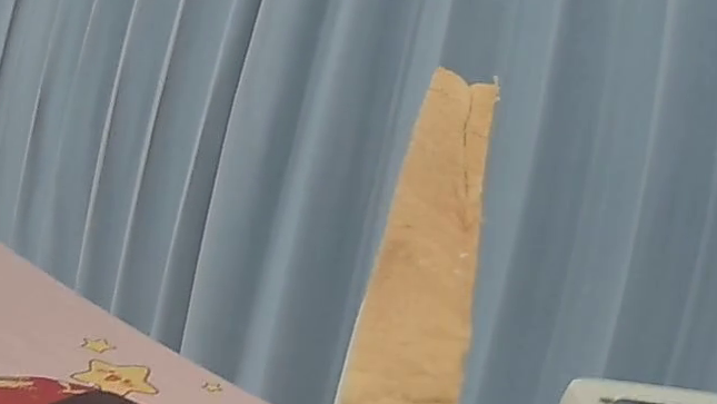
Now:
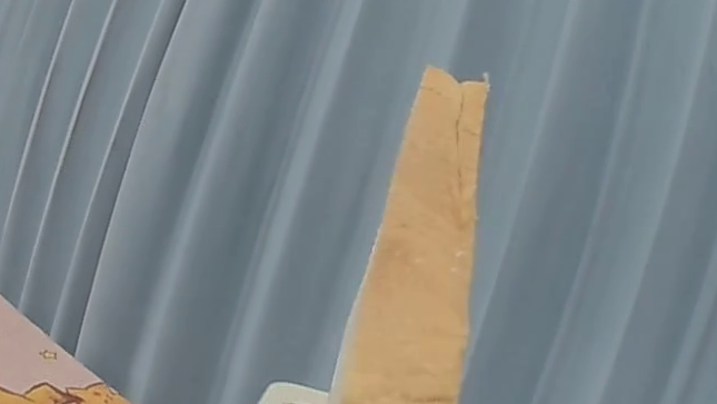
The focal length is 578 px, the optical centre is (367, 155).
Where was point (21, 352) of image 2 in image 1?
[183, 388]
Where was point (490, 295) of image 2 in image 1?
[625, 273]
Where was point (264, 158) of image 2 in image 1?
[362, 160]
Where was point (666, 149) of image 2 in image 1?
out of view
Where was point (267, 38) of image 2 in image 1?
[353, 37]
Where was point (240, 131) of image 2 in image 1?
[336, 135]
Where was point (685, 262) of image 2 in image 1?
out of view
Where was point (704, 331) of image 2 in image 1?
out of view
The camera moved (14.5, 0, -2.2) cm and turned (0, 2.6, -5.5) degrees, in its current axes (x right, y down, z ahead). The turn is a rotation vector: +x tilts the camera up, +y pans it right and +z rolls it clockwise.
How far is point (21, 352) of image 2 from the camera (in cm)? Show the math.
In image 1: (183, 388)
Lens distortion: too large to triangulate
Depth by eye ≈ 54.5 cm
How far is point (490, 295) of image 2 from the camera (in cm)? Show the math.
In image 1: (625, 273)
Lens distortion: too large to triangulate
Depth by eye ≈ 85.5 cm
